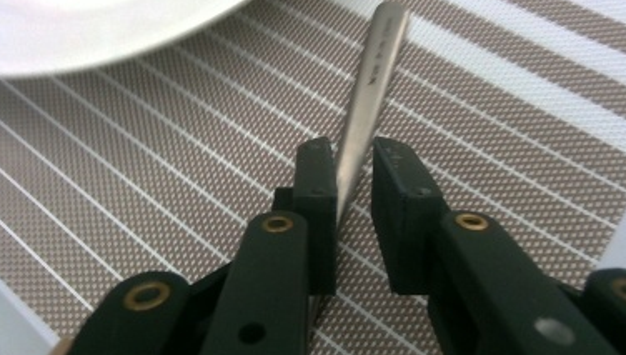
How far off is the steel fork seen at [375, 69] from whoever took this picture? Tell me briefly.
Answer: About 11.9 cm.
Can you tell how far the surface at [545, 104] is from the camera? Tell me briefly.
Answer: I'd estimate 12.0 cm.
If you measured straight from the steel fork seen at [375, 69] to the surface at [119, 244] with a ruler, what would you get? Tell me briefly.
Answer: Roughly 10.4 cm in a straight line.
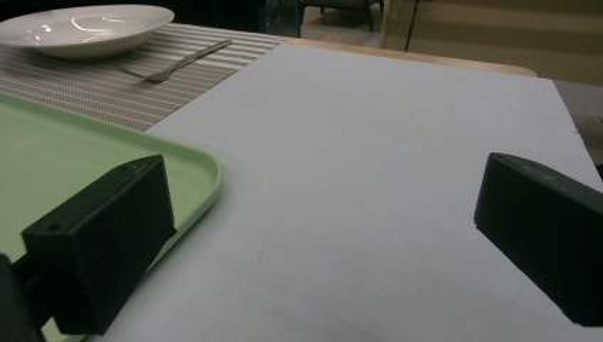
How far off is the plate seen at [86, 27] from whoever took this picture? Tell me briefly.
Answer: About 46.3 cm.
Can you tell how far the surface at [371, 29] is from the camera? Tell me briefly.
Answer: I'd estimate 307.9 cm.
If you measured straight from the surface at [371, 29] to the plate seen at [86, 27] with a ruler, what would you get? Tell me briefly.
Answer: Roughly 305.6 cm in a straight line.
